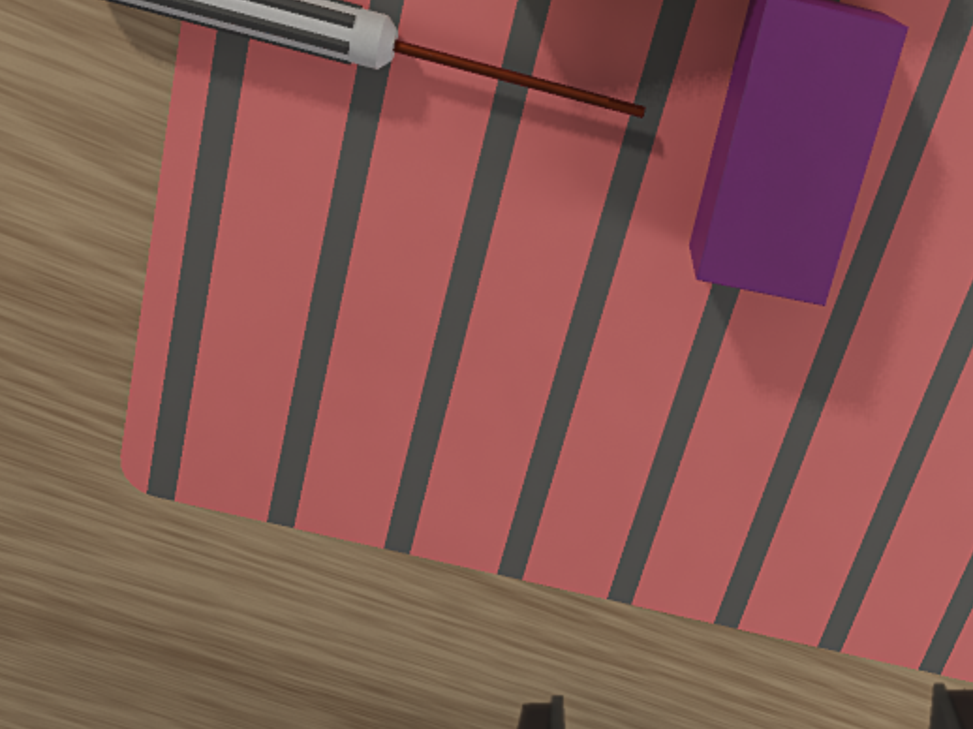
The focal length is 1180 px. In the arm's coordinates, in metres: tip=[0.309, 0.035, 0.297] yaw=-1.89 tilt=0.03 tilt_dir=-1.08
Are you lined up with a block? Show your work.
Block: at (793, 143)
Going straight down, the gripper lands at: (662, 197)
Gap right in the picture ≈ 0.032 m
Gap up in the picture ≈ 0.021 m
Picture right, in the arm's axes = (cos(yaw), sin(yaw)) = (cos(-1.89), sin(-1.89)) = (-0.314, -0.949)
Picture up, in the arm's axes = (-sin(yaw), cos(yaw)) = (0.949, -0.314)
Move = gap right × picture right + gap up × picture up = 0.032 × (-0.314, -0.949) + 0.021 × (0.949, -0.314) = (0.010, -0.037) m
Goal = tip + move = (0.309, 0.035) + (0.010, -0.037) = (0.319, -0.002) m
Length of the move = √(0.010² + (-0.037)²) = 0.038 m
Lined up (within 0.02 m)? 0.038 ≥ 0.02, so no
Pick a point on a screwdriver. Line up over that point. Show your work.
Screwdriver: at (273, 14)
Going straight down, the gripper lands at: (662, 197)
Gap right in the picture ≈ -0.097 m
Gap up in the picture ≈ 0.054 m
Picture right, in the arm's axes = (cos(yaw), sin(yaw)) = (cos(-1.89), sin(-1.89)) = (-0.314, -0.949)
Picture up, in the arm's axes = (-sin(yaw), cos(yaw)) = (0.949, -0.314)
Move = gap right × picture right + gap up × picture up = -0.097 × (-0.314, -0.949) + 0.054 × (0.949, -0.314) = (0.082, 0.075) m
Goal = tip + move = (0.309, 0.035) + (0.082, 0.075) = (0.391, 0.110) m
Length of the move = √(0.082² + 0.075²) = 0.111 m
Lined up to begin with (within 0.02 m)? 0.111 ≥ 0.02, so no
